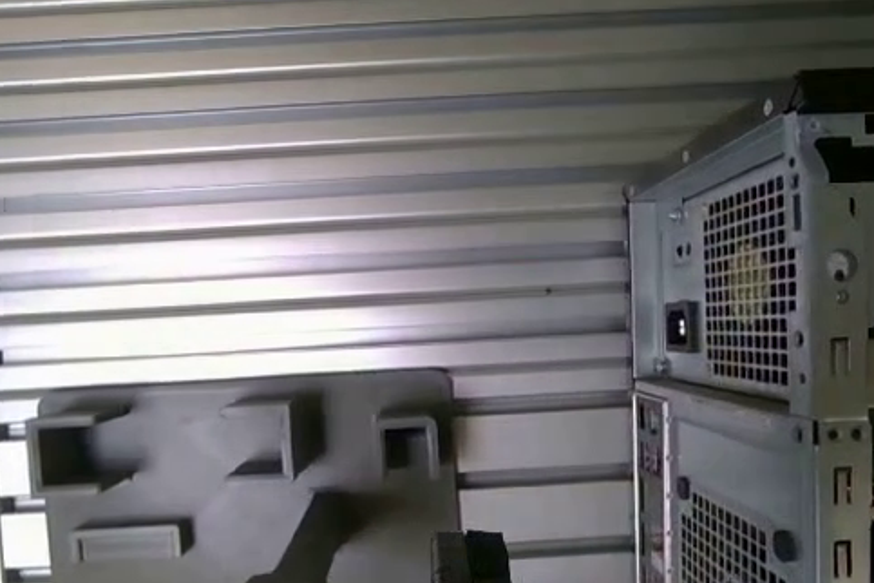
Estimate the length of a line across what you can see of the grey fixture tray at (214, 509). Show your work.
True size: about 21.5 cm
Edges: (51, 545), (457, 518)
Apparent size = sqrt((457 - 51)^2 + (545 - 518)^2) = 407 px
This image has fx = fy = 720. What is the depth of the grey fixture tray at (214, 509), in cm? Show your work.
Depth = focal length * true size / apparent size = 720 * 21.5 / 407 = 38.0 cm
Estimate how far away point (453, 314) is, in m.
0.38
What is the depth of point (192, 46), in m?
0.37
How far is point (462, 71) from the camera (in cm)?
36.8
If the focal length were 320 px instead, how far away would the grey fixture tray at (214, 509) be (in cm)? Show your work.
Depth = focal length * true size / apparent size = 320 * 21.5 / 407 = 16.9 cm
